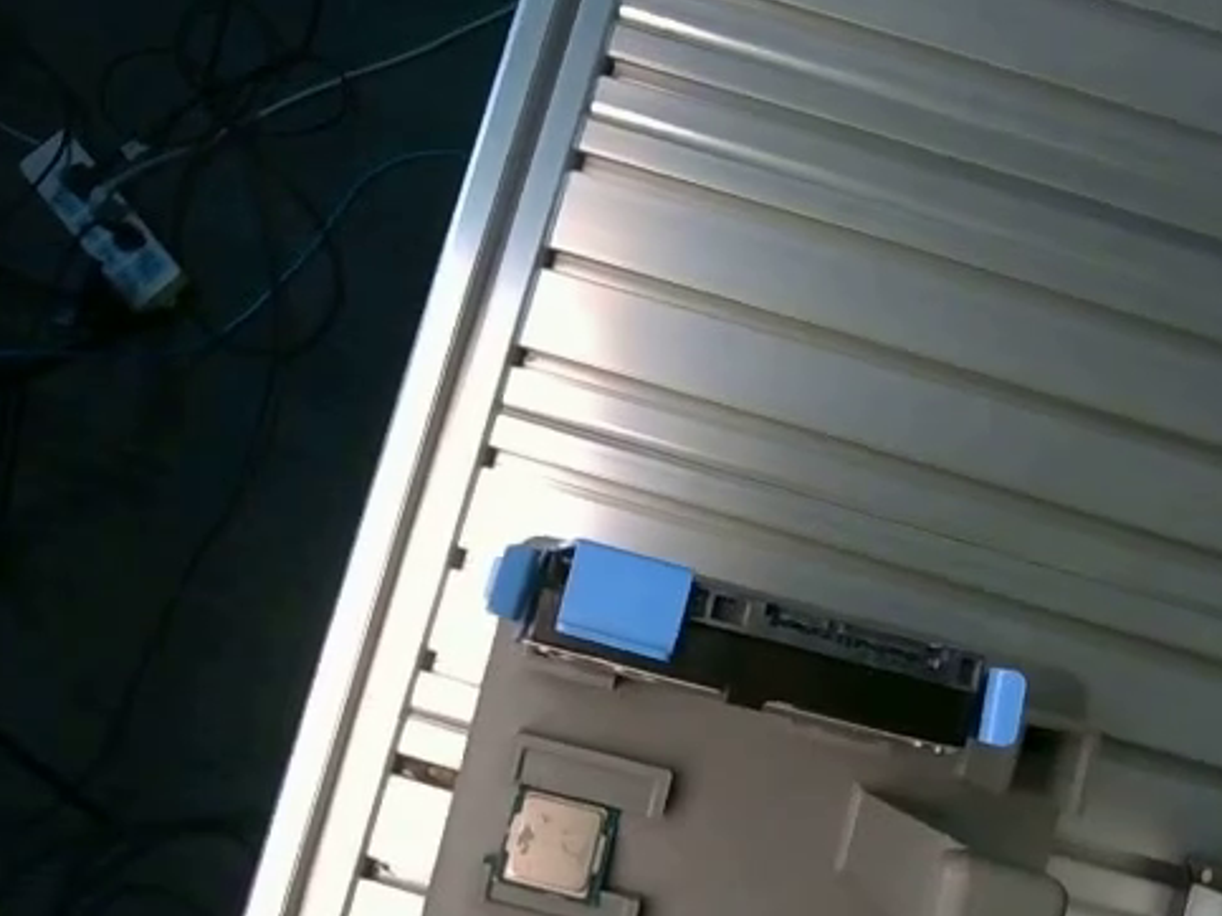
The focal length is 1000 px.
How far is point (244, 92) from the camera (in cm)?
118.6
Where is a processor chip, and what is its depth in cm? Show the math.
Position in the image: (555, 843)
Opposite edges: (510, 834), (603, 856)
Size in pixels = √((603 − 510)² + (856 − 834)²) = 96 px
Physical size ≈ 3.4 cm
Depth = focal length × physical size / size in pixels = 1000 × 3.4 / 96 = 35.4 cm
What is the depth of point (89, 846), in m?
1.156
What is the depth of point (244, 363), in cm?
117.7
